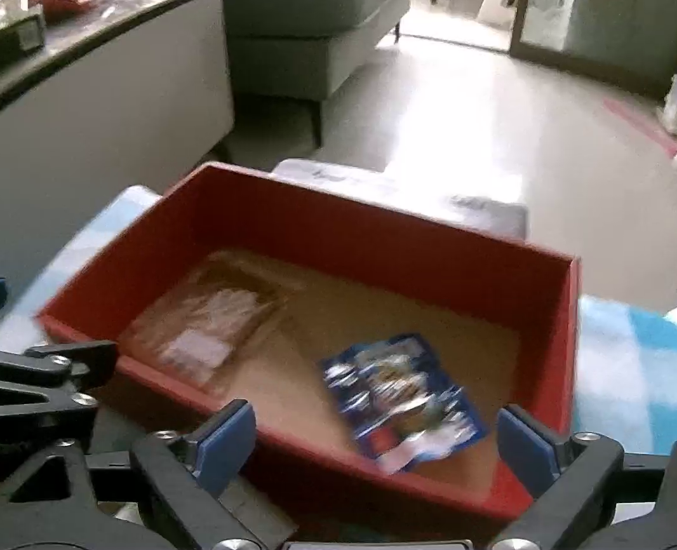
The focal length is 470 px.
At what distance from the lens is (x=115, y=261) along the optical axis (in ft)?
0.942

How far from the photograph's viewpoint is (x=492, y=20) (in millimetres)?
1907

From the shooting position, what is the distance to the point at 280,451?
0.189 m

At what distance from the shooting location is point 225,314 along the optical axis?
1.058ft

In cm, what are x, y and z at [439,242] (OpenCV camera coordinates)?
(6.7, -2.2, 31.3)

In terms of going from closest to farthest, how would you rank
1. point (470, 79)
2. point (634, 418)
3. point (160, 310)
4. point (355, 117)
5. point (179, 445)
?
point (179, 445), point (634, 418), point (160, 310), point (355, 117), point (470, 79)

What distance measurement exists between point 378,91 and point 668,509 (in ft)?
4.363

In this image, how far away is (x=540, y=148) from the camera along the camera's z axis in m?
1.060

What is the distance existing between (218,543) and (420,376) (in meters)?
0.231

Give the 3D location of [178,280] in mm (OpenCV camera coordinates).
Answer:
(-122, 3, 349)

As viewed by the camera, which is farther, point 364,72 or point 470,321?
point 364,72

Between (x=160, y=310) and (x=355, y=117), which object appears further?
(x=355, y=117)

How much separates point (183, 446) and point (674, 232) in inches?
42.32

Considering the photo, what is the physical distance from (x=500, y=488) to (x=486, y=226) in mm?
277

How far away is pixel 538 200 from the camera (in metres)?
0.908

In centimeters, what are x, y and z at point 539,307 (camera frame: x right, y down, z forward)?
(13.6, 2.1, 30.2)

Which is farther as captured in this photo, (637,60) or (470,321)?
(637,60)

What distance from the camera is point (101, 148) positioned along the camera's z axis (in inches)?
21.31

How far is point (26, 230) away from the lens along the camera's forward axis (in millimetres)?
450

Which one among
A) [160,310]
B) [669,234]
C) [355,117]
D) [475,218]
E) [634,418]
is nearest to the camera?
[634,418]

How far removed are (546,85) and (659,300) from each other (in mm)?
973

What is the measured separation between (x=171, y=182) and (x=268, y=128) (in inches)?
15.80

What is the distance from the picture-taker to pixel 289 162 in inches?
20.78
